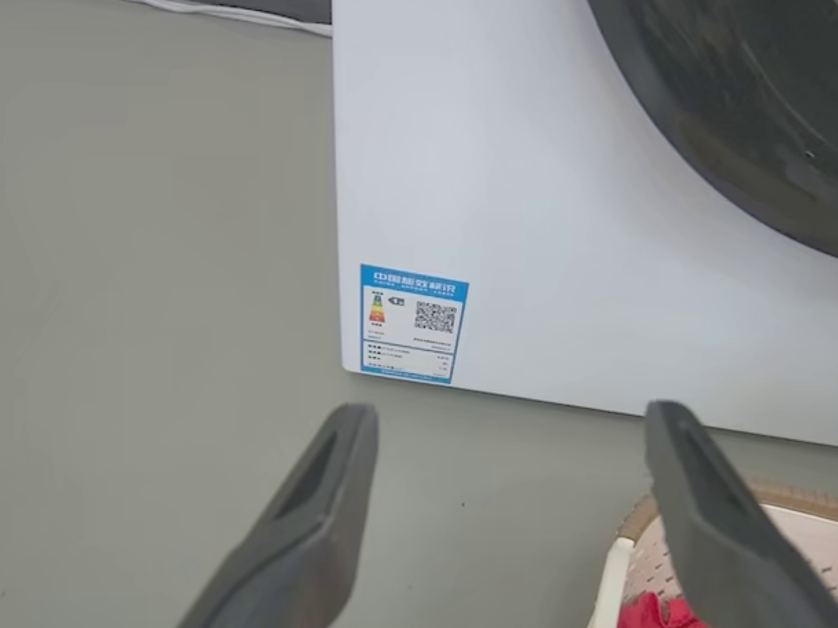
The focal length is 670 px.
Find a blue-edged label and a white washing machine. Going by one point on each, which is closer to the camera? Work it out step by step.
Blue-edged label: pixel (413, 324), depth ≈ 43.2 cm
White washing machine: pixel (608, 193), depth ≈ 33.8 cm
Compare the depths: 33.8 < 43.2
Closer to the camera: white washing machine
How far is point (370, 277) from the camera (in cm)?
40.1
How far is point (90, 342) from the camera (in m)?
0.49
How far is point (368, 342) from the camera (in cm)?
45.2
